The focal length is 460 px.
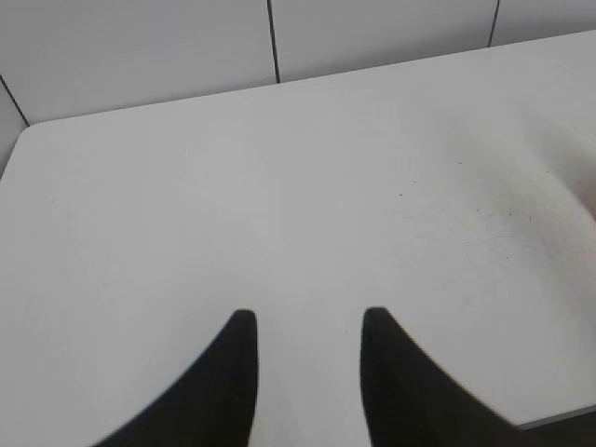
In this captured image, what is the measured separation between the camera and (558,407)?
34.8cm

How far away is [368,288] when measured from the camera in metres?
0.436

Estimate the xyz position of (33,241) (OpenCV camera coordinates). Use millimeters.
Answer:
(-295, 37, 517)

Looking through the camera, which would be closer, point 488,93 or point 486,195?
point 486,195

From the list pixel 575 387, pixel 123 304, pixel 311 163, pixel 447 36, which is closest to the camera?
pixel 575 387

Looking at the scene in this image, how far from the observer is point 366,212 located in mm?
504

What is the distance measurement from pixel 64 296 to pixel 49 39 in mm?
364

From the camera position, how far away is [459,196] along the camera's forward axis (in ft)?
1.675

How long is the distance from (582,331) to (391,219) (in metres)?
0.197

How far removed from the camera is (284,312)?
425mm

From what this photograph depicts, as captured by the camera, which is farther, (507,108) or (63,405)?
(507,108)

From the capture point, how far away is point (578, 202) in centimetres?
49.0

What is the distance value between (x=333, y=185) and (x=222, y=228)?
14.0 centimetres

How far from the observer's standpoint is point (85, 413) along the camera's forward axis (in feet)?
1.230

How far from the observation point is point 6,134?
0.651m

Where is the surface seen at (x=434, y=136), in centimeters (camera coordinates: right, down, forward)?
(17.5, -9.2, 58.9)

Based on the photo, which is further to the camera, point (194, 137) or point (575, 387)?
point (194, 137)

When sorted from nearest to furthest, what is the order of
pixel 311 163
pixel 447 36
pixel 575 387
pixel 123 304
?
pixel 575 387 → pixel 123 304 → pixel 311 163 → pixel 447 36

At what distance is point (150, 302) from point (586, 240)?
16.93 inches

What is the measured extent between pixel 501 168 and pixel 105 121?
1.783 ft

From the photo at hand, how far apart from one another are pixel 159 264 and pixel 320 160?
0.230 metres

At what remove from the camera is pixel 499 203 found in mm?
498

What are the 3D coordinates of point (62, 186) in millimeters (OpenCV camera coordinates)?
(-296, -27, 580)
